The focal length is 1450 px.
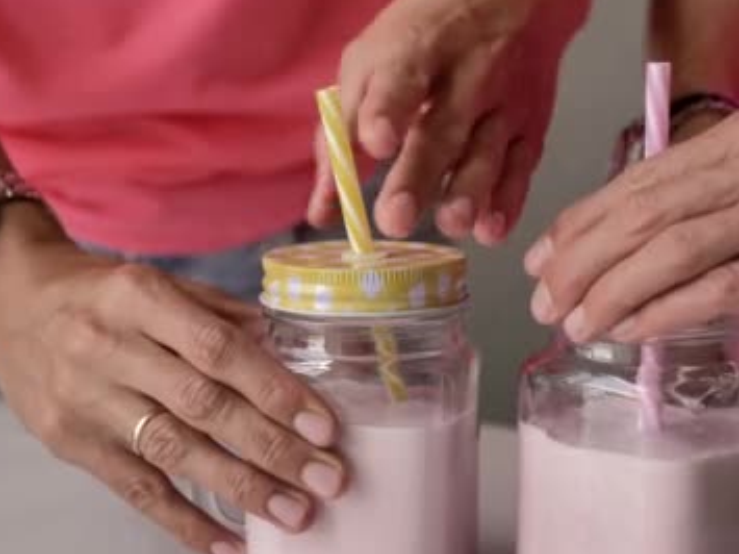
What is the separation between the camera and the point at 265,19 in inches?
41.3

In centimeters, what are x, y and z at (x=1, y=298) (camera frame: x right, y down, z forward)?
(-21, 1, 82)

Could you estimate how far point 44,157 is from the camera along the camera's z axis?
3.56ft

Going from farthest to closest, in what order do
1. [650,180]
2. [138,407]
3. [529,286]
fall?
[529,286], [138,407], [650,180]

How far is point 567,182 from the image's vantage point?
1.62m

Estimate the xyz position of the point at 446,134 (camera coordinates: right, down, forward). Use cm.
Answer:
(4, -8, 79)

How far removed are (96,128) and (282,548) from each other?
478 millimetres

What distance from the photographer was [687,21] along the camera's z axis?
0.99 meters

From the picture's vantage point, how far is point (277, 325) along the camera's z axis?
2.34ft

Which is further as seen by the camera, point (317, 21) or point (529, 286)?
point (529, 286)

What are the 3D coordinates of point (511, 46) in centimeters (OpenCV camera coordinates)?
(8, -13, 83)

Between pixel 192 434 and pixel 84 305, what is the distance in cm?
10

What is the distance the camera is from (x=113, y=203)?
1.09 m

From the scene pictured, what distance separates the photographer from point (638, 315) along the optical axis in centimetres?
63

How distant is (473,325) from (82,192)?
2.18 ft

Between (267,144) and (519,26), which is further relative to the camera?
(267,144)

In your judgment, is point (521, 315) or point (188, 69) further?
point (521, 315)

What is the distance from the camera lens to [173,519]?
0.77 meters

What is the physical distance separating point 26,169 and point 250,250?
18cm

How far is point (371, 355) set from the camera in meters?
0.69

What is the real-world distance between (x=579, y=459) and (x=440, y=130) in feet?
0.74

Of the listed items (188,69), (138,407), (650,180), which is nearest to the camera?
(650,180)

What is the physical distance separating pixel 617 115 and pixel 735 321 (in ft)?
3.24
